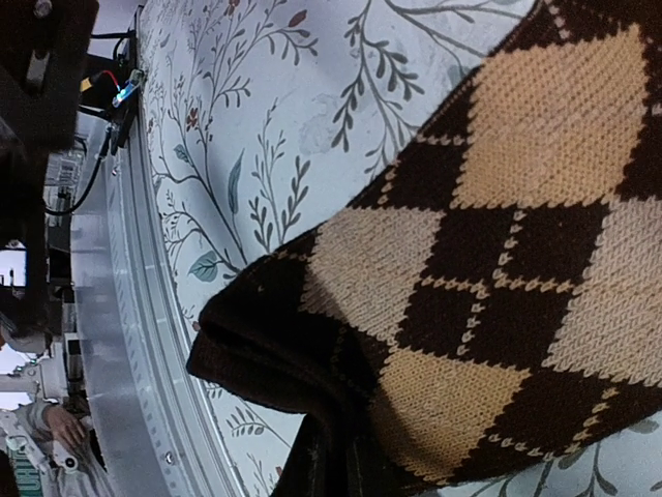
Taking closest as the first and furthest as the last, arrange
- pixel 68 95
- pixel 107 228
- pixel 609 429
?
1. pixel 609 429
2. pixel 68 95
3. pixel 107 228

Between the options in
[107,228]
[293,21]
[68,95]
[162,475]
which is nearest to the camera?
[68,95]

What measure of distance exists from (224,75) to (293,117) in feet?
0.243

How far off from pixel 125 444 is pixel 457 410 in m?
0.389

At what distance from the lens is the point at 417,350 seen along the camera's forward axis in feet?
0.250

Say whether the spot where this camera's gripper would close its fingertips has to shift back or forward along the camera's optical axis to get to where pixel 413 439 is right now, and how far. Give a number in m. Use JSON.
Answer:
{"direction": "back", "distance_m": 0.018}

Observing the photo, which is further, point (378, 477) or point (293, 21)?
point (293, 21)

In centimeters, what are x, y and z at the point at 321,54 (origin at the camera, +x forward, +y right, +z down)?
(11.8, -0.4, -7.1)

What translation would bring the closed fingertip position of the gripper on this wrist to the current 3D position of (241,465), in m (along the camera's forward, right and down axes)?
(0.048, -0.045, 0.052)

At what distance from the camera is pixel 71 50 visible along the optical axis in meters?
0.075

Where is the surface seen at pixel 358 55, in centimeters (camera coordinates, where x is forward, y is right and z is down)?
(10.6, 0.9, -6.3)

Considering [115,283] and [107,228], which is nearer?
[115,283]

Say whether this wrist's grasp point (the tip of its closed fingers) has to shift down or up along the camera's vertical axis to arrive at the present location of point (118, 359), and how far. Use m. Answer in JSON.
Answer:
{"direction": "down", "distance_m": 0.060}

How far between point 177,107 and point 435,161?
0.205 metres

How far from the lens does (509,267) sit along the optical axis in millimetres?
63

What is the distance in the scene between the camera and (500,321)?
0.209ft

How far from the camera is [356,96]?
106 mm

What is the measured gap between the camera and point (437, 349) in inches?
2.88

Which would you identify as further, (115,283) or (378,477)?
(115,283)

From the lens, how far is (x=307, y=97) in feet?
0.398

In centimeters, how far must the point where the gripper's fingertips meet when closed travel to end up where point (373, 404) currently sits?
1.8

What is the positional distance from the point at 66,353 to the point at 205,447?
1.974ft

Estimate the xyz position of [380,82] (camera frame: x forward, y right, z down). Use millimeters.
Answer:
(100, 15, -50)

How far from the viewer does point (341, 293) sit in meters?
0.092

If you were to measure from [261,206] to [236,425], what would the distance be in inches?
3.92

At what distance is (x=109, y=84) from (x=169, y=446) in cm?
36.7

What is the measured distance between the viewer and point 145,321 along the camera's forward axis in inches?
8.97
